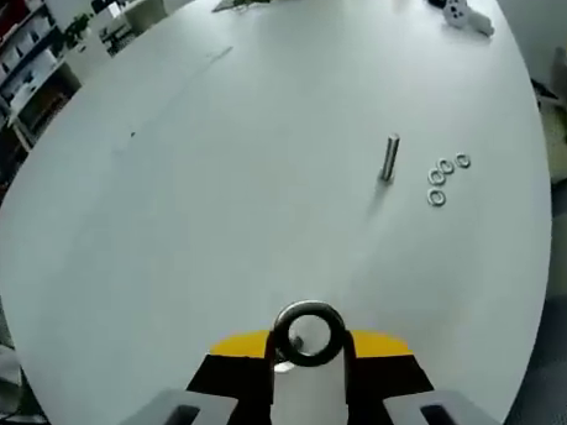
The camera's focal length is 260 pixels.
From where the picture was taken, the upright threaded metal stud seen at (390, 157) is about 8.4 in away.
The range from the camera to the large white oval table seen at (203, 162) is 12.0 in.
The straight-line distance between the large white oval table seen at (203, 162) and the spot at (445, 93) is 13.4 in.
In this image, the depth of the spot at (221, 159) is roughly 11.8 in.
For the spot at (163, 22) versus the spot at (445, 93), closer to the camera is the spot at (445, 93).
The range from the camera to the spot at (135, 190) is 12.2 in.
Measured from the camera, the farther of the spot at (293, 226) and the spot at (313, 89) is the spot at (313, 89).
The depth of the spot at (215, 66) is 16.5 in.
